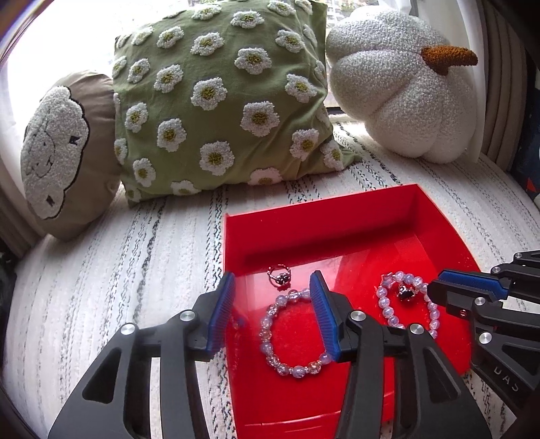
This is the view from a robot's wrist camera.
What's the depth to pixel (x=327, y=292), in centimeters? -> 9.6 centimeters, roughly.
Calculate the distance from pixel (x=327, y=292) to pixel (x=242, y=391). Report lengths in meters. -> 0.081 meters or so.
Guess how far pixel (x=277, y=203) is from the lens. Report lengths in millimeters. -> About 266 millimeters from the camera.
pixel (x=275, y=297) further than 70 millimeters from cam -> Yes.
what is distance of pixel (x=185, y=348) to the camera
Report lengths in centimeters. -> That's 6.0 centimeters.
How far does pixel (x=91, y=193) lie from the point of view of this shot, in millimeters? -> 267 millimeters or so.
